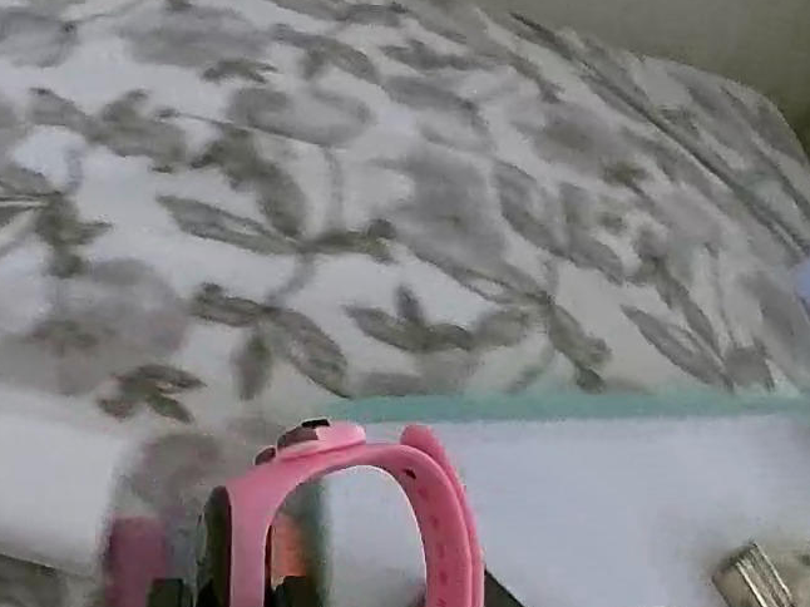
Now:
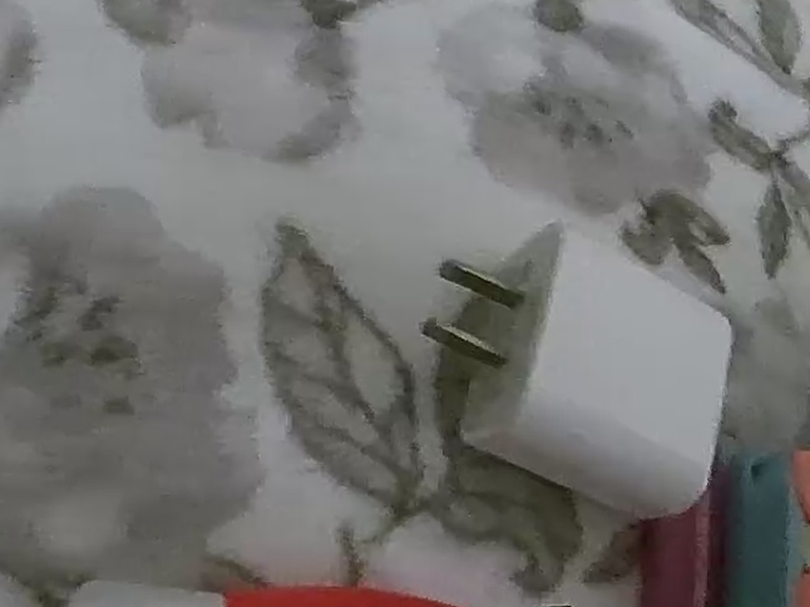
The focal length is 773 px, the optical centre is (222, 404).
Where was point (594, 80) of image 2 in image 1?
[89, 303]
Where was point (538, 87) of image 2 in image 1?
[42, 321]
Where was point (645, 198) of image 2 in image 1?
[121, 374]
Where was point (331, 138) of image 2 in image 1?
out of view
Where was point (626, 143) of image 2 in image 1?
[110, 340]
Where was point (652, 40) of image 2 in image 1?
[138, 262]
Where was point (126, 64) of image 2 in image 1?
out of view
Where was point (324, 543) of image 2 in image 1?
out of view
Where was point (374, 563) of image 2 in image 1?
out of view
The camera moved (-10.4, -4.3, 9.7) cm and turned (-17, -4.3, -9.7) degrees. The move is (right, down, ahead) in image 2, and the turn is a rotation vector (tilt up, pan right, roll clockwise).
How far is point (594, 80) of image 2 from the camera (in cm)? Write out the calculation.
Same point in image 1: (89, 303)
Lens distortion: too large to triangulate
Estimated depth ≈ 15.6 cm
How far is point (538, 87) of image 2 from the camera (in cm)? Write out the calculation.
Same point in image 1: (42, 321)
Lens distortion: too large to triangulate
Estimated depth ≈ 15.4 cm
